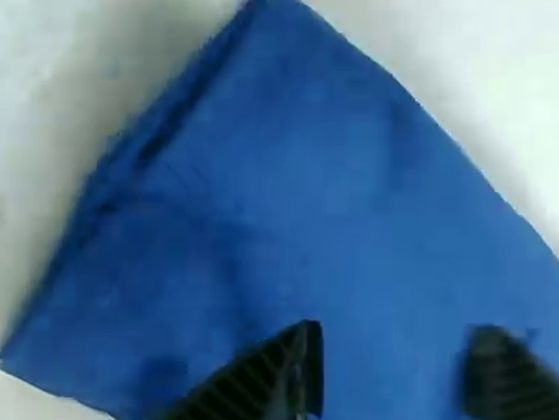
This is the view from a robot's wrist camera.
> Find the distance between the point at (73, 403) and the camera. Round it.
24cm
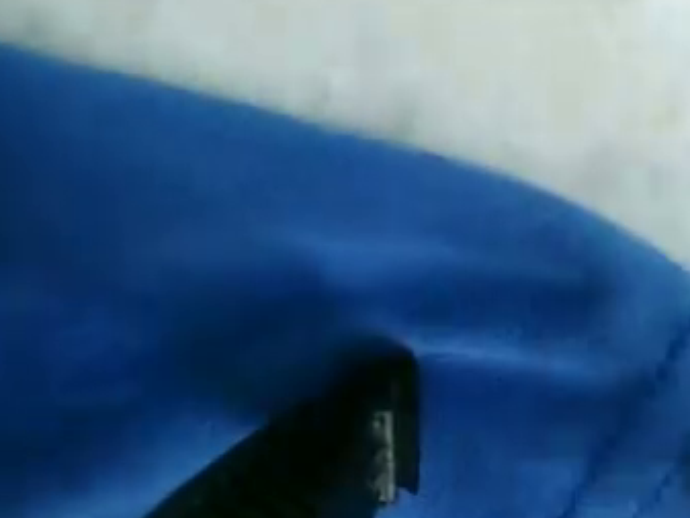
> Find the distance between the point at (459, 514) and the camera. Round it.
14cm
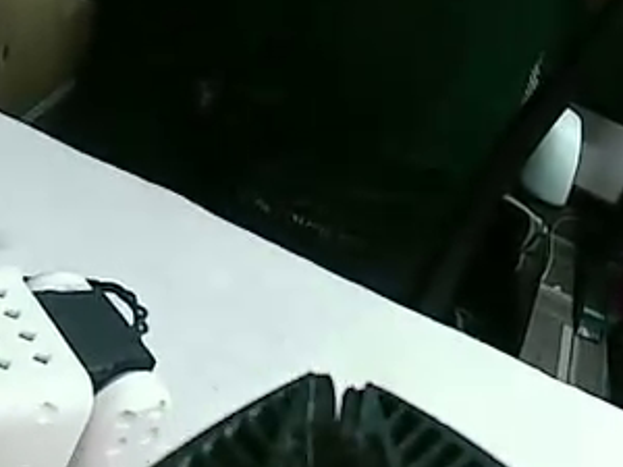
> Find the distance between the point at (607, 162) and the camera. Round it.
214cm
